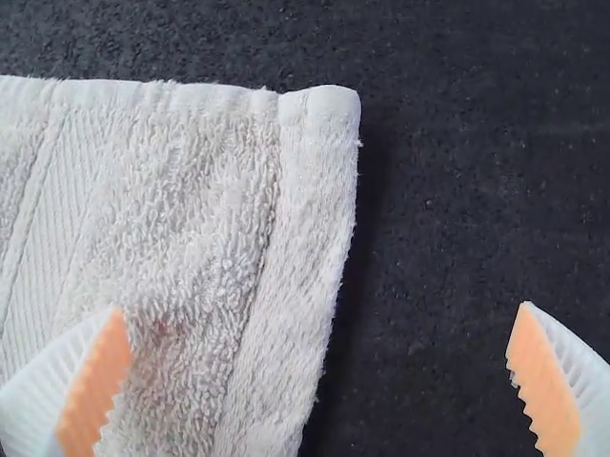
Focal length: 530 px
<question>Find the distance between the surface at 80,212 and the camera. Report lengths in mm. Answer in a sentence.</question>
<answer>Looking through the camera, the surface at 80,212 is about 128 millimeters away.</answer>
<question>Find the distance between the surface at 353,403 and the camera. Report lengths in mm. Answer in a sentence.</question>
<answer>Looking through the camera, the surface at 353,403 is about 117 millimeters away.</answer>
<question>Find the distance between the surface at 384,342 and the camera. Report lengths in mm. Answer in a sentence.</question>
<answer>Looking through the camera, the surface at 384,342 is about 120 millimeters away.</answer>
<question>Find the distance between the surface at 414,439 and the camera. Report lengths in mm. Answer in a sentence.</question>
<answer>Looking through the camera, the surface at 414,439 is about 114 millimeters away.</answer>
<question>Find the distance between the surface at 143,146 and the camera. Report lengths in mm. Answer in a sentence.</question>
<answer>Looking through the camera, the surface at 143,146 is about 130 millimeters away.</answer>
